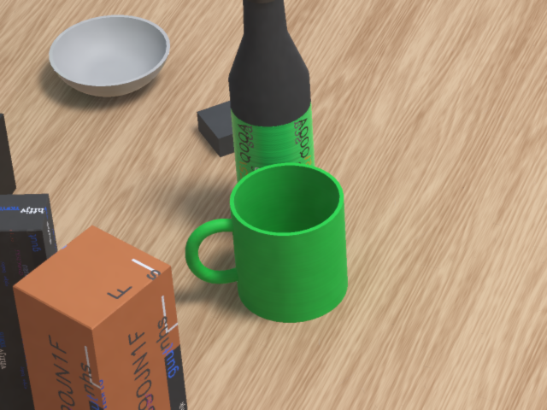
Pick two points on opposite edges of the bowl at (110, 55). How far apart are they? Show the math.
Actual size ≈ 10.1 cm
Edges: (49, 55), (167, 55)
Size in pixels = 167 - 49 = 118 px
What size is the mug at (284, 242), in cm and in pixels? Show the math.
Actual size ≈ 11.7 cm
Edges: (185, 247), (346, 240)
Size in pixels = √((346 - 185)² + (247 - 240)²) = 161 px
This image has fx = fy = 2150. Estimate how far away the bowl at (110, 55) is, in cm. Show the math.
Distance = focal length × actual size / size in pixels = 2150 × 10.1 / 118 = 184.0 cm
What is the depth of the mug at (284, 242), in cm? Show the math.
Distance = focal length × actual size / size in pixels = 2150 × 11.7 / 161 = 156.2 cm
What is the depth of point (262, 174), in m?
1.59
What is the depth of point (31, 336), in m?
1.36
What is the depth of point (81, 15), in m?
1.90
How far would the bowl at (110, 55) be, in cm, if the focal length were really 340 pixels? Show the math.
Distance = focal length × actual size / size in pixels = 340 × 10.1 / 118 = 29.1 cm
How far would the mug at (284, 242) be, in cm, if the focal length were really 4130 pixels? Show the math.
Distance = focal length × actual size / size in pixels = 4130 × 11.7 / 161 = 300.1 cm
